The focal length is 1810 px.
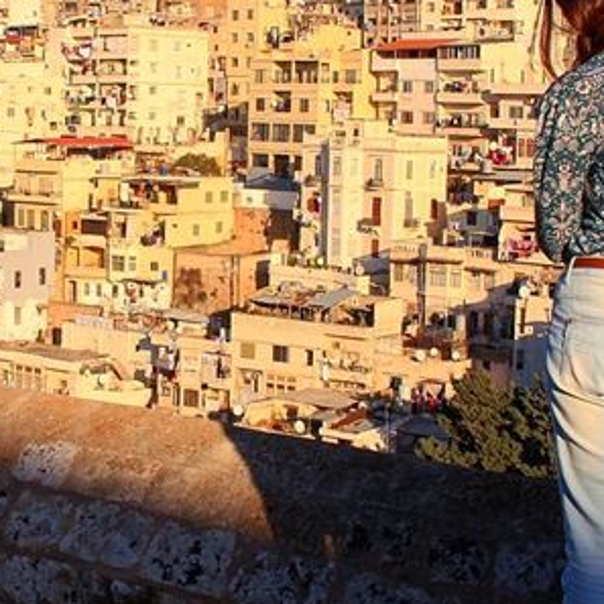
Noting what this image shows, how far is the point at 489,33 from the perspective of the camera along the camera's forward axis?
77.0 meters

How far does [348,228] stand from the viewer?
54.1 meters

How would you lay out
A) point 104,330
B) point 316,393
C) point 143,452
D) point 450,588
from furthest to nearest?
point 104,330 → point 316,393 → point 143,452 → point 450,588

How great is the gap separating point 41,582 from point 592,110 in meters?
1.98

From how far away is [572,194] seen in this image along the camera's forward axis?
2.88 metres

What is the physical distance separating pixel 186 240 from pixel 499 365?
17.7 meters

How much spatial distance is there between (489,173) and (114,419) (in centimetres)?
5112

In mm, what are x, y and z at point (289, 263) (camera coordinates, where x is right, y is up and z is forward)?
(-363, 1145, 53718)

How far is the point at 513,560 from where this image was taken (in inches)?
140

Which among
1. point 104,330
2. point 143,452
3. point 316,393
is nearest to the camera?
point 143,452

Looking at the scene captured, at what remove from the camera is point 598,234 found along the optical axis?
2.88m

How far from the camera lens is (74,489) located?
4.33 meters

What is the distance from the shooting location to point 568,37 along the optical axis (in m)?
2.97

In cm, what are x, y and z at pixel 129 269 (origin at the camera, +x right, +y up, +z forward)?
(-530, 99, 5546)

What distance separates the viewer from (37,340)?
5032cm

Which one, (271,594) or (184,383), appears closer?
(271,594)

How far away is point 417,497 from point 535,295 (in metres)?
37.9

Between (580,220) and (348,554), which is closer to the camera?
(580,220)

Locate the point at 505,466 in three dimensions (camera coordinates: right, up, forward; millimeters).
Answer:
(2345, -1900, 21246)

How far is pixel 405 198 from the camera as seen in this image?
5436cm

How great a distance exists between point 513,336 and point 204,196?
1853cm

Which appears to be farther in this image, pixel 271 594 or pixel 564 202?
pixel 271 594

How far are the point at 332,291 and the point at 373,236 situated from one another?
8.40 metres
